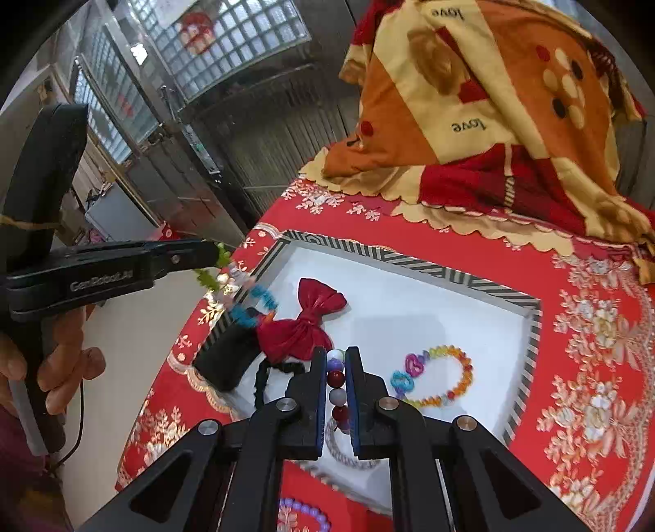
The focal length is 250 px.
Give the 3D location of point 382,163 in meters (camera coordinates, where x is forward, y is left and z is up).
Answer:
(0.380, -0.089, 0.213)

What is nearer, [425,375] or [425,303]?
[425,375]

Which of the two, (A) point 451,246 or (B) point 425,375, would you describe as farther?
(A) point 451,246

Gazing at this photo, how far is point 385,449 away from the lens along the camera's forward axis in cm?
6.4

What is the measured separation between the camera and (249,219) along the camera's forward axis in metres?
1.269

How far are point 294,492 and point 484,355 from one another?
230 mm

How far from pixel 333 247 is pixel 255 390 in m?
0.200

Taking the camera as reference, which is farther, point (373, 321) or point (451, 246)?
point (451, 246)

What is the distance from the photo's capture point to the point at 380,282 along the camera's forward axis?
0.291m

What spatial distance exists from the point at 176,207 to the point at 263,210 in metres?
0.956

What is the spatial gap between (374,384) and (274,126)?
2.800ft

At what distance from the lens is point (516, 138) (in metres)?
0.257

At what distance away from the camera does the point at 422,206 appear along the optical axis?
340mm

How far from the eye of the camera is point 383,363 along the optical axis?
0.238 metres

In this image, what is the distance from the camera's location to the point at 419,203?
34.5 cm

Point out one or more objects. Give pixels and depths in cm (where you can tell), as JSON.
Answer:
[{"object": "red bow", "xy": [303, 327], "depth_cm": 26.7}, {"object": "bead strand", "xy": [337, 389]}]

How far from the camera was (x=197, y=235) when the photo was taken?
6.066ft

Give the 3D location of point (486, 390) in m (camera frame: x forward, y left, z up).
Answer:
(0.189, -0.146, -0.093)
